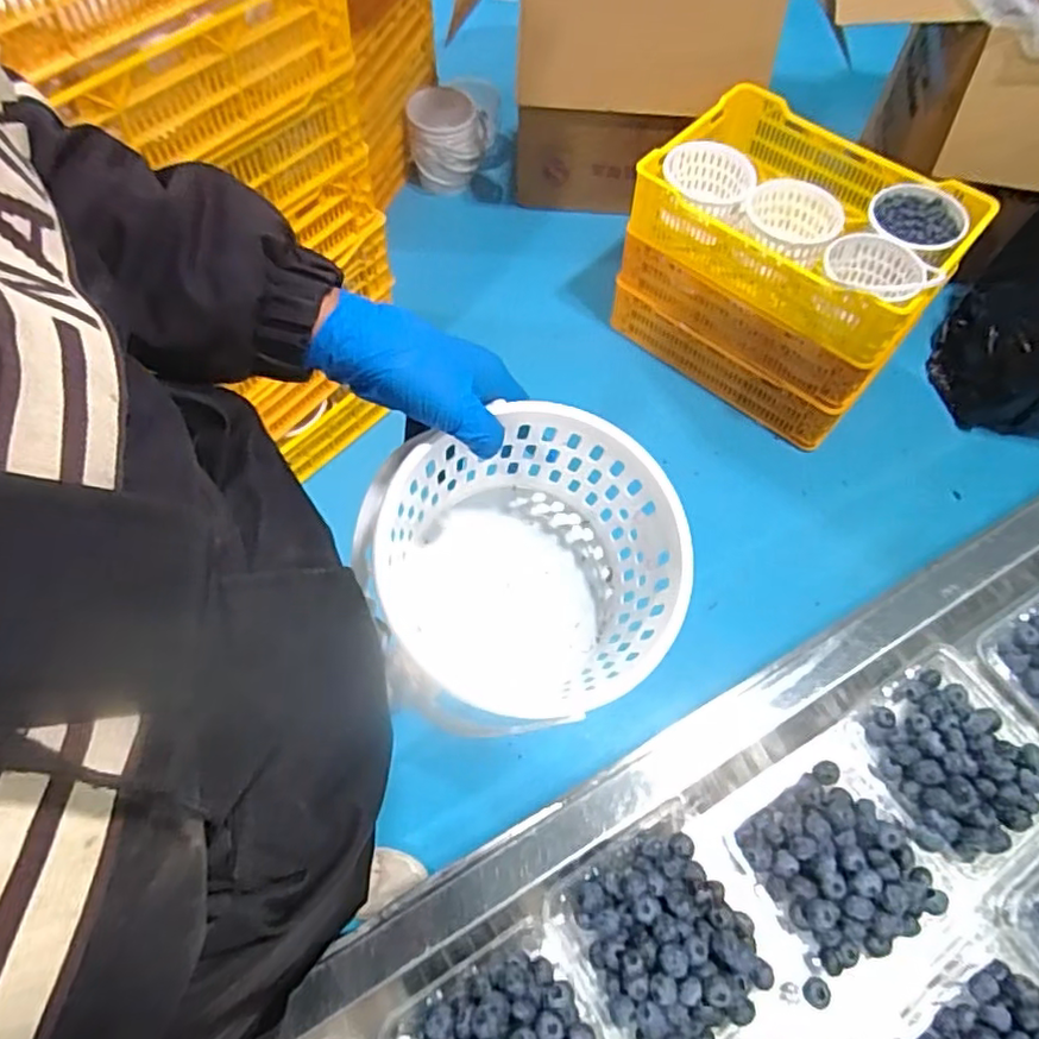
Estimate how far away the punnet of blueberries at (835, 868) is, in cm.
44.9
